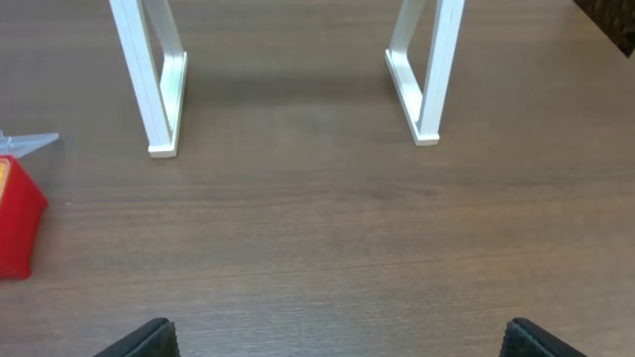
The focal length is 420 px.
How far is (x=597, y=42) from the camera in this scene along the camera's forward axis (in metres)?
0.625

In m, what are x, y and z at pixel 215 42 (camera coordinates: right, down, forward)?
(-0.135, -0.180, 0.574)

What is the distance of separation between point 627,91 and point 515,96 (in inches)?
6.66

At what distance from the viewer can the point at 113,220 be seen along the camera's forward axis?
1.284ft

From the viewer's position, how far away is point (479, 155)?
463 millimetres

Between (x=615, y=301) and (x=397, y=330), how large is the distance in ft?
0.662

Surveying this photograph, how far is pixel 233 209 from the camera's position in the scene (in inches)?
15.90

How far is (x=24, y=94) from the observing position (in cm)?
49.4

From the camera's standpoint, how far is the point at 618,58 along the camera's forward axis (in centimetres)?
60.0

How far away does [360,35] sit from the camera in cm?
60.2

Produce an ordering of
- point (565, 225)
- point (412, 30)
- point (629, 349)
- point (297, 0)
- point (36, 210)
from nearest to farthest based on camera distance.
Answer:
point (629, 349) → point (36, 210) → point (565, 225) → point (412, 30) → point (297, 0)

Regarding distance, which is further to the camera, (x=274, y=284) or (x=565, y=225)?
(x=565, y=225)

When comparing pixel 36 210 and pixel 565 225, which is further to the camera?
pixel 565 225

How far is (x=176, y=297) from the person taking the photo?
0.346 m

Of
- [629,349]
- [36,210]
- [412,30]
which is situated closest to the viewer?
[629,349]

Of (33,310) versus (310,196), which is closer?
(33,310)

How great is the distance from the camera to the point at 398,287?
0.358m

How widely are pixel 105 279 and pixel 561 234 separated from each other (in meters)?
0.420

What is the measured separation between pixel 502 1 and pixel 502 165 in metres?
0.379

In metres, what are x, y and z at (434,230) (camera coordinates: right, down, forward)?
(0.113, 0.051, 0.396)

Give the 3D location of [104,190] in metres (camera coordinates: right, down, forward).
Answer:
(-0.204, 0.012, 0.412)

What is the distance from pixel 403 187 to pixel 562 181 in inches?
7.07

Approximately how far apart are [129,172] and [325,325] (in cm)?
24.9
